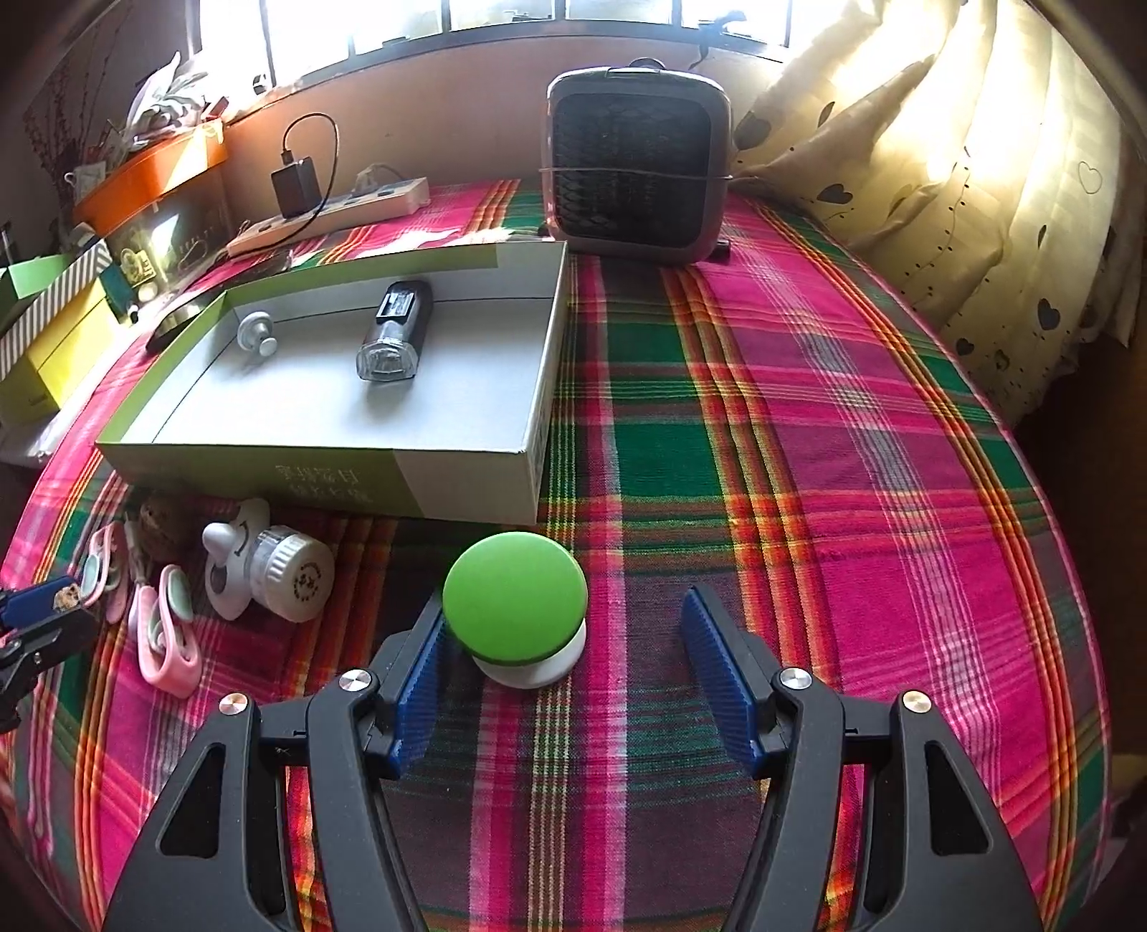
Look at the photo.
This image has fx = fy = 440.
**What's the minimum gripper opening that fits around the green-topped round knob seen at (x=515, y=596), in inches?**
1.3 inches

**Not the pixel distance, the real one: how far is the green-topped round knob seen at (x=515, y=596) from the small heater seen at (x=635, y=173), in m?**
0.241 meters

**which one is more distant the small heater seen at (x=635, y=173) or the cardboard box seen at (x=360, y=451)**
The small heater

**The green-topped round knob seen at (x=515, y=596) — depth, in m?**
0.097 meters

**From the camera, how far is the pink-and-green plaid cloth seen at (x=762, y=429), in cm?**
16.8 centimeters

